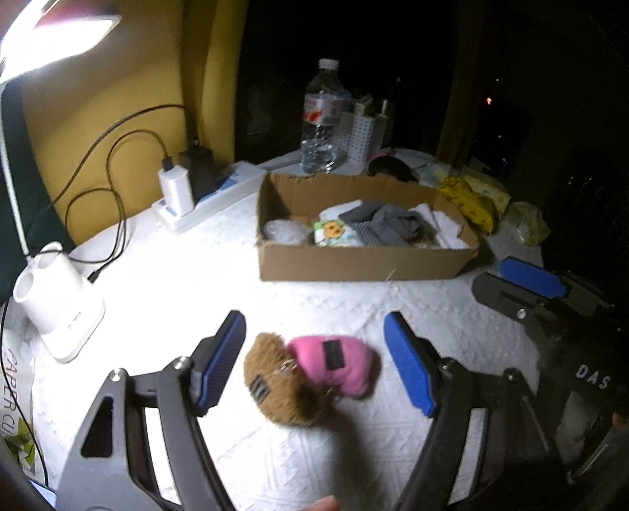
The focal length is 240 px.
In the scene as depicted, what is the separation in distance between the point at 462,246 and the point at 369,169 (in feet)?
0.806

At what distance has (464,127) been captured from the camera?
0.692 m

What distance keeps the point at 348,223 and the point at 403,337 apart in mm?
200

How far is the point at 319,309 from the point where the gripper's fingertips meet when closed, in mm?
115

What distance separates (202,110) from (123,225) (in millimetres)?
202

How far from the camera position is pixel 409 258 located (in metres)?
0.239

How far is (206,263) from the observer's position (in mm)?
263

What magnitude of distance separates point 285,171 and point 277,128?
0.258 m

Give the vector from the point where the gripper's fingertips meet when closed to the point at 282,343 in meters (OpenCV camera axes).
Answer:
(-0.022, 0.031, 0.038)

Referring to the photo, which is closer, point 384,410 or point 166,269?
point 384,410

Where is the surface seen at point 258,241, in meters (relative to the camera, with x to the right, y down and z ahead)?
(-0.049, -0.011, 0.211)

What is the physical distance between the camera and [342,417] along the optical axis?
166 millimetres

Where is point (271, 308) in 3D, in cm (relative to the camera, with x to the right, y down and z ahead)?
(-4.2, 5.5, 23.6)

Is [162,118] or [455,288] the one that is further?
[455,288]

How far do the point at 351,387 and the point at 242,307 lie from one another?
13.0 cm

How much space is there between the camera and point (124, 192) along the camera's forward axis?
252mm

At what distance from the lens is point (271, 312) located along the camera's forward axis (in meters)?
0.233

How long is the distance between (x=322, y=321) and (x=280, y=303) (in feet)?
0.155

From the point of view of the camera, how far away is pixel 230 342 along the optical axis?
0.093 m

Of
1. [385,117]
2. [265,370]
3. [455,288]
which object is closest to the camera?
[265,370]

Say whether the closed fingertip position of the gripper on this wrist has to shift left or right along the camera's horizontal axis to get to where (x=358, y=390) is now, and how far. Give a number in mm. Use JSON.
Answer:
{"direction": "right", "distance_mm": 37}

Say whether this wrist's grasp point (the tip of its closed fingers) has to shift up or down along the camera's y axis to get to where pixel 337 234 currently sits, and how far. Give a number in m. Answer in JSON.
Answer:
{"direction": "up", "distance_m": 0.057}

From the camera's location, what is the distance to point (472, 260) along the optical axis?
32.8 centimetres

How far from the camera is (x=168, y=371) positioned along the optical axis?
6.5cm

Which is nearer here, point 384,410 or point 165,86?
point 384,410

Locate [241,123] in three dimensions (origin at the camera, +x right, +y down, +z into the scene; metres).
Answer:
(-0.139, -0.253, 0.406)

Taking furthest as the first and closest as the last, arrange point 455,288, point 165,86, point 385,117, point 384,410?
point 385,117 > point 455,288 > point 165,86 > point 384,410
